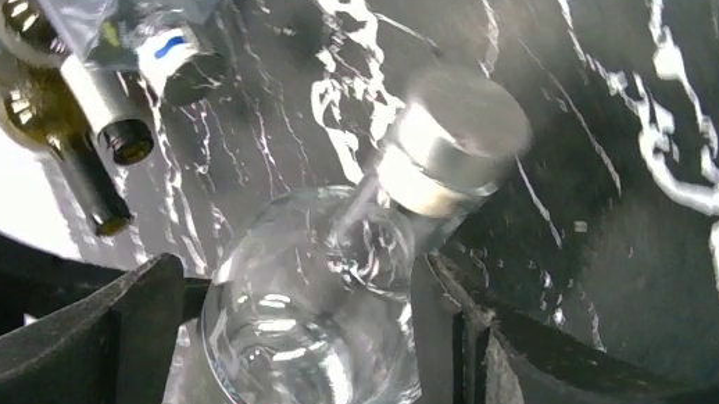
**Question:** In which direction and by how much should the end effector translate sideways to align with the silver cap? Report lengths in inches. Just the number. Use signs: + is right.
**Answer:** +1.4

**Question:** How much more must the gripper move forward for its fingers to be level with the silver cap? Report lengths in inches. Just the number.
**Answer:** 0.7

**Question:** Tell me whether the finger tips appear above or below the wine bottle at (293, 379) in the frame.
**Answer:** Above

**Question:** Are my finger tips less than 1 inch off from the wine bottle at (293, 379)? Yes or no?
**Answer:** No

